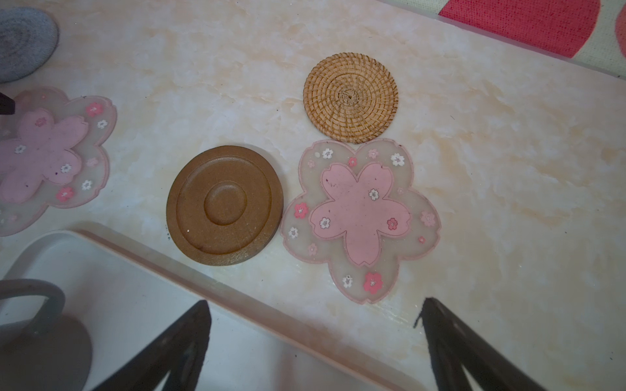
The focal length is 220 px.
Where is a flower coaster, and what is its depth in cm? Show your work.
Pixel: (362, 223)
Endpoints: (299, 164), (420, 257)
Span in pixels = sqrt((420 - 299)^2 + (257 - 164)^2) = 153 px
True span ≈ 14.7 cm
Distance = focal length * true span / span in pixels = 220 * 14.7 / 153 = 21.1 cm
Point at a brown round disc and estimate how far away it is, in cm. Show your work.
Pixel: (225, 200)
Endpoints: (224, 146), (224, 265)
Span in pixels = 265 - 146 = 119 px
True span ≈ 10.9 cm
Distance = focal length * true span / span in pixels = 220 * 10.9 / 119 = 20.2 cm
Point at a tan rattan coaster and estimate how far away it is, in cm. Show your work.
Pixel: (350, 91)
Endpoints: (308, 76), (393, 118)
Span in pixels = sqrt((393 - 308)^2 + (118 - 76)^2) = 95 px
True span ≈ 10.8 cm
Distance = focal length * true span / span in pixels = 220 * 10.8 / 95 = 25.0 cm
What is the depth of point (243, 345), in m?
0.184
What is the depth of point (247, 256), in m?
0.197
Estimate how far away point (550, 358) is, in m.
0.187
